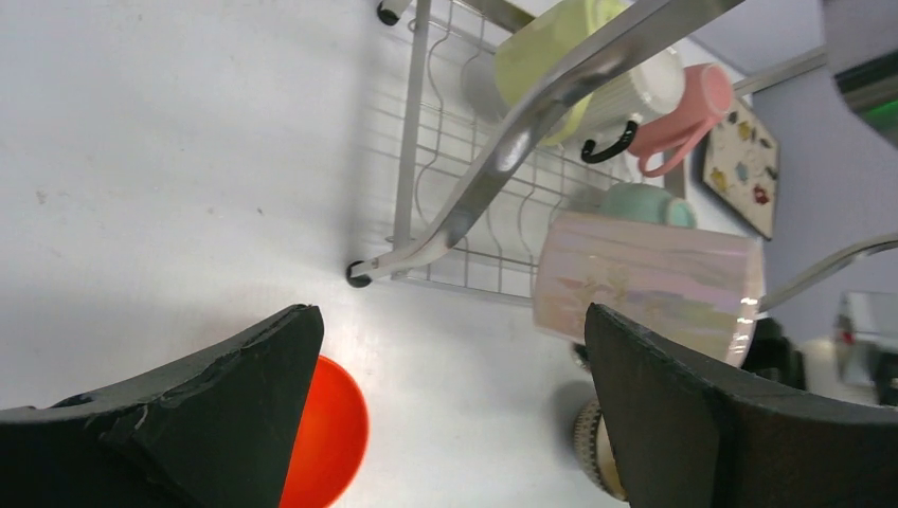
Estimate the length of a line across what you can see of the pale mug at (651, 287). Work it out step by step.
Physical span ≈ 11.7 cm
Endpoints: (538, 271), (756, 303)
Span in pixels = √((756 − 538)² + (303 − 271)²) = 220 px
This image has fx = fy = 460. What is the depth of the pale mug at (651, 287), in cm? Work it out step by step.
Distance from the camera = focal length × physical span ÷ span in pixels = 460 × 11.7 ÷ 220 = 24.5 cm
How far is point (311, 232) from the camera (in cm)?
38.4
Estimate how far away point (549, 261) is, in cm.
28.6
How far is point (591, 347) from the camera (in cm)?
14.2
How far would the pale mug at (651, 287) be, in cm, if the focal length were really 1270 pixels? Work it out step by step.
Distance from the camera = focal length × physical span ÷ span in pixels = 1270 × 11.7 ÷ 220 = 67.5 cm
